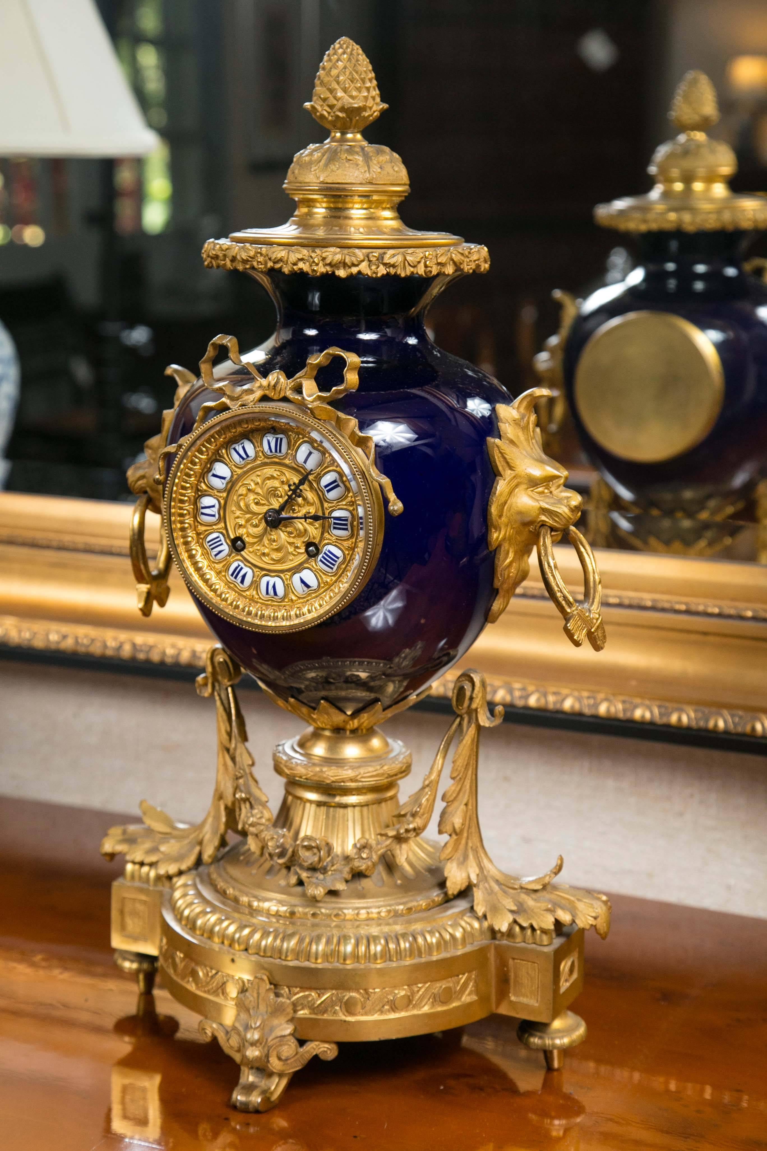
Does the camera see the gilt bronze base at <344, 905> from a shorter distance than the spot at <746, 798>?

yes

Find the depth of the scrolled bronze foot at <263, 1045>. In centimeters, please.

104.0 cm

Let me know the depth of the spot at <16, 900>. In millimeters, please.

1289 mm

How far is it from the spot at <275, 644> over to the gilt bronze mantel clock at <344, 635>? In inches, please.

1.4 in

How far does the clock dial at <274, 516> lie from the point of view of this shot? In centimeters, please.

101.2 cm

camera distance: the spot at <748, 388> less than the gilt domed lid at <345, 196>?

no

